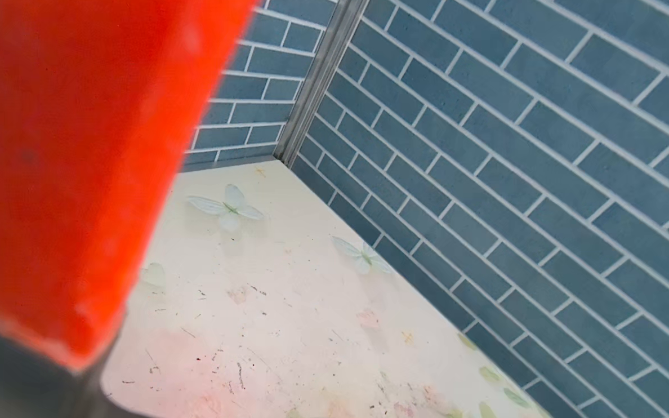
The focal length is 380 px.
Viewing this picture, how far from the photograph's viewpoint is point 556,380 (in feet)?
2.038

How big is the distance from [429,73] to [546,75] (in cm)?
15.1

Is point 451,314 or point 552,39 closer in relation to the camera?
point 552,39

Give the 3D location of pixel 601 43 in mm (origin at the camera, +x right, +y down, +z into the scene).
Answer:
(308, -175, 538)

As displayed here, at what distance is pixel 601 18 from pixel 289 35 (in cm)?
39.7

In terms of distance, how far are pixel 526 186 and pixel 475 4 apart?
0.243 meters

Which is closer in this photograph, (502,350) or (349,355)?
(349,355)

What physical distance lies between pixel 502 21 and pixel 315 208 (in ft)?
1.153

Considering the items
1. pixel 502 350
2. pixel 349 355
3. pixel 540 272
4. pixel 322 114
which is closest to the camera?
pixel 349 355

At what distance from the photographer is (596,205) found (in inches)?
22.24

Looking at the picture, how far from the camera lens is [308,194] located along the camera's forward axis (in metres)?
0.697

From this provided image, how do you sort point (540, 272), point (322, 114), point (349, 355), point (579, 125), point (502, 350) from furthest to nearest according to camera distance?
1. point (322, 114)
2. point (502, 350)
3. point (540, 272)
4. point (579, 125)
5. point (349, 355)

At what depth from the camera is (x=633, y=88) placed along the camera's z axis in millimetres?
529

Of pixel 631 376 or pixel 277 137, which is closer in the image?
pixel 631 376

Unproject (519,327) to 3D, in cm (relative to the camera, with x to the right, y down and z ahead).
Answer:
(29.2, 18.3, 63.6)

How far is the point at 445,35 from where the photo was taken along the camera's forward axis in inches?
24.49

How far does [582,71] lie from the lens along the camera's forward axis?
0.551m

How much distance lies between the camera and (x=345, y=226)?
0.682 metres

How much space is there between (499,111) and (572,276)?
0.801 feet

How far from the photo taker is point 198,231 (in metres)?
0.474

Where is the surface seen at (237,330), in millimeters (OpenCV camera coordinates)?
(-107, 125, 388)

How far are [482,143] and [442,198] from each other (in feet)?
0.311

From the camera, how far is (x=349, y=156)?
2.396 feet
